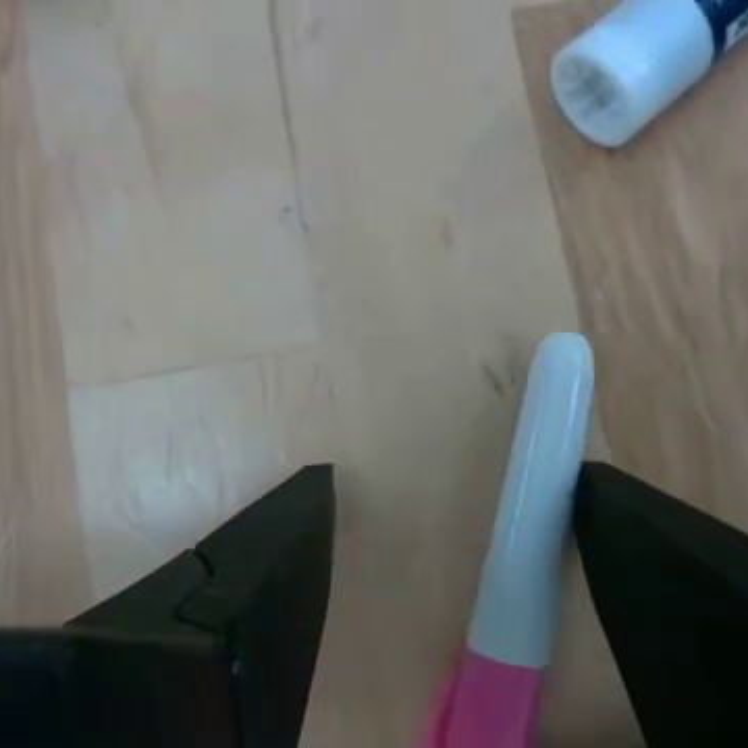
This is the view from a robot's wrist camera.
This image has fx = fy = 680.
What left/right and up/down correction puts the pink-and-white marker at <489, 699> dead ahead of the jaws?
Approximately 0.3 cm right and 2.3 cm down.
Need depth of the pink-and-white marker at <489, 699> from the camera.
The depth is 9.9 cm.
